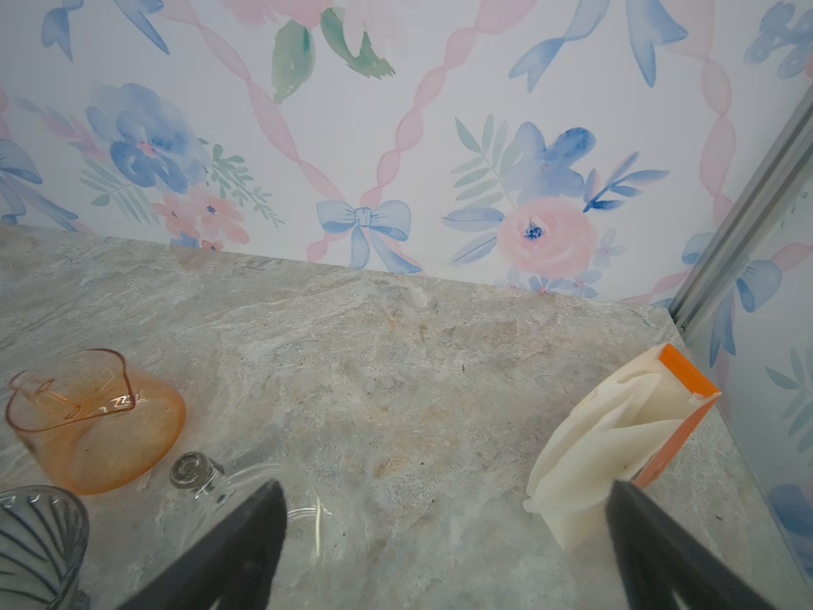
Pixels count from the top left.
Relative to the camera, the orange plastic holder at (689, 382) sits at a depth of two hundred seventy-six millimetres.
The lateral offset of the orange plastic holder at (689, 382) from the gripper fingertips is one hundred ninety-nine millimetres to the right.
